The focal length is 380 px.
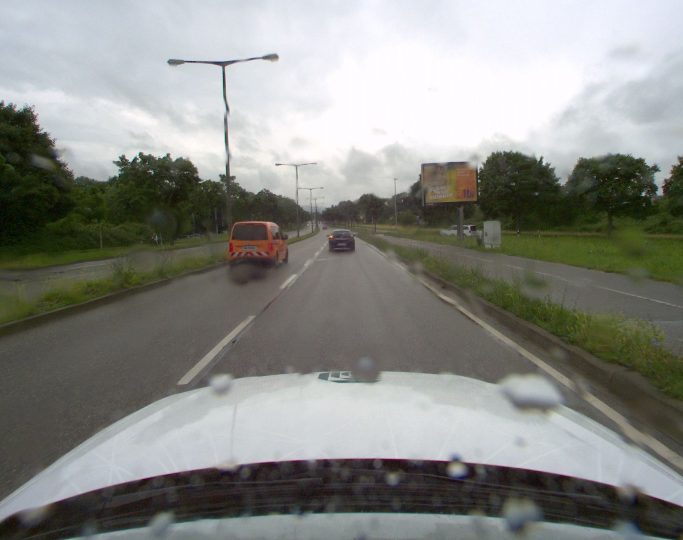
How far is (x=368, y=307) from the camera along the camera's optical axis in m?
7.28

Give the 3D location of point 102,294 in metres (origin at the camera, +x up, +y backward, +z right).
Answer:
(-0.49, -8.22, -5.06)

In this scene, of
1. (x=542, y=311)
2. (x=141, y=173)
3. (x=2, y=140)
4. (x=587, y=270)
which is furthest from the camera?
(x=141, y=173)

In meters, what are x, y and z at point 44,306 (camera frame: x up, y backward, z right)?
(-0.60, -6.86, -5.23)

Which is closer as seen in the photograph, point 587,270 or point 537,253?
point 587,270

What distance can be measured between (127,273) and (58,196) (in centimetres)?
2994

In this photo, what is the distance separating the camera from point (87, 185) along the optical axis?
28.4m

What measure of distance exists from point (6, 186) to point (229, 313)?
29.5m

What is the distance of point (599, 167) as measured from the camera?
43.6 m

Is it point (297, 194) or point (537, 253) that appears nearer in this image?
point (537, 253)

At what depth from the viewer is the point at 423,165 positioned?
24.8 metres

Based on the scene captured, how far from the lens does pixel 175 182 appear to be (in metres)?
41.8

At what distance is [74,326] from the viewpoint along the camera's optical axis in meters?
6.52

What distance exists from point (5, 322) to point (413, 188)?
198 ft

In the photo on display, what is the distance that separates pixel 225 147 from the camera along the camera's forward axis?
62.0ft

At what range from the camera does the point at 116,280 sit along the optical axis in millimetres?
9080

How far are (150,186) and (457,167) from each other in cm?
3038

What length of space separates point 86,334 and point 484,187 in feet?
175

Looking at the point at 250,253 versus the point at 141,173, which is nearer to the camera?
the point at 250,253

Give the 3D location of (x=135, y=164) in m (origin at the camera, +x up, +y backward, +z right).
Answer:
(10.89, -39.08, -21.56)

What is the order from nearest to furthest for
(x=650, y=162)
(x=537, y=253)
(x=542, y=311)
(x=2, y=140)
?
(x=542, y=311), (x=537, y=253), (x=2, y=140), (x=650, y=162)

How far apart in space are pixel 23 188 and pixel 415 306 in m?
31.9

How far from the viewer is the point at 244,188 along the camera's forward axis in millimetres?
65131
